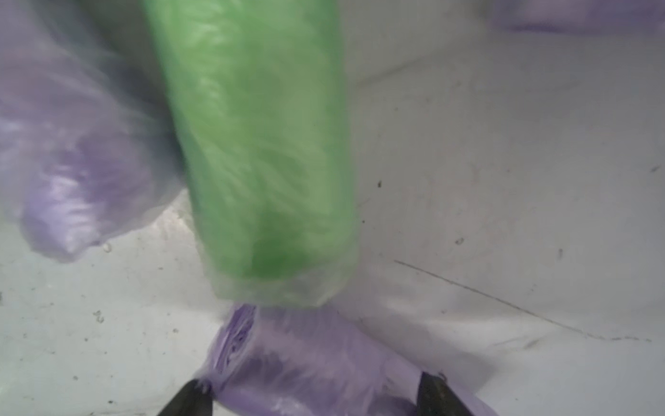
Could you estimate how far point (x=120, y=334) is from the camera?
about 0.115 meters
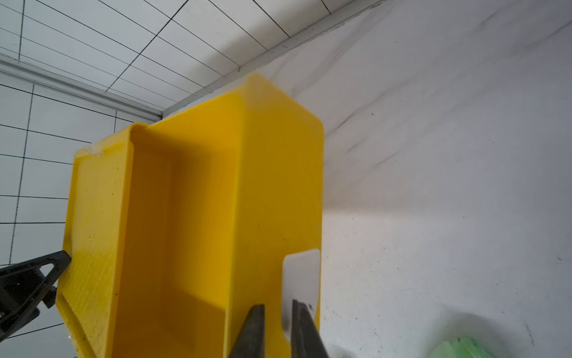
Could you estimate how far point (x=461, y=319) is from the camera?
about 0.213 meters
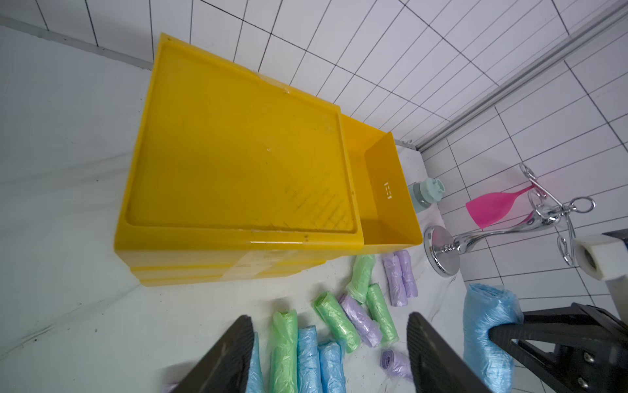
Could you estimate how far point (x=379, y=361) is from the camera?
about 0.446 meters
